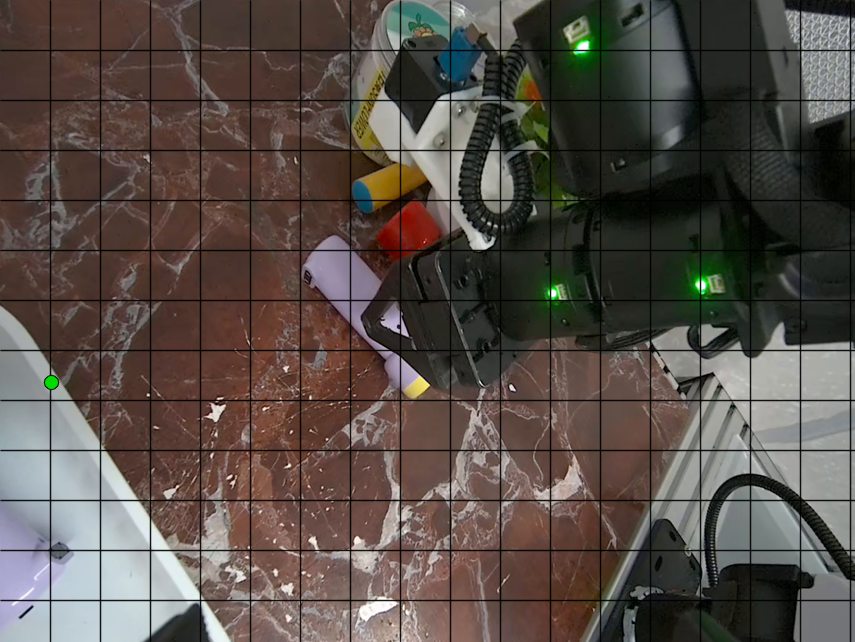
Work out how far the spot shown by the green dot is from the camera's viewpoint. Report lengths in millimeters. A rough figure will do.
209 mm

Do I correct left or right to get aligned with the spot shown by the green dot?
Left

